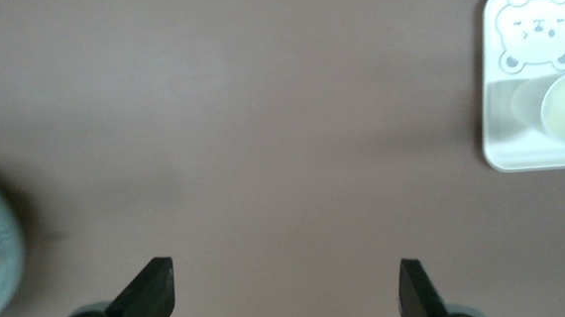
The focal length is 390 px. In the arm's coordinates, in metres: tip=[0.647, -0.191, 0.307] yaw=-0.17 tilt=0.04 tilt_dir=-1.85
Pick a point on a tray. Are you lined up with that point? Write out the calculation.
Tray: pixel (546, 155)
Going straight down, the gripper lands at: (303, 150)
Gap right in the picture ~ 0.300 m
Gap up in the picture ~ -0.009 m
Picture right, in the arm's axes = (cos(yaw), sin(yaw)) = (cos(-0.17), sin(-0.17)) = (0.986, -0.169)
Picture up, in the arm's axes = (-sin(yaw), cos(yaw)) = (0.169, 0.986)
Move = gap right * picture right + gap up * picture up = 0.300 * (0.986, -0.169) + (-0.009) * (0.169, 0.986) = (0.294, -0.060) m
New position = tip + move = (0.647, -0.191) + (0.294, -0.060) = (0.941, -0.251) m
Distance to move = sqrt(0.294**2 + (-0.060)**2) = 0.300 m
Lined up (within 0.02 m)? 0.300 >= 0.02, so no
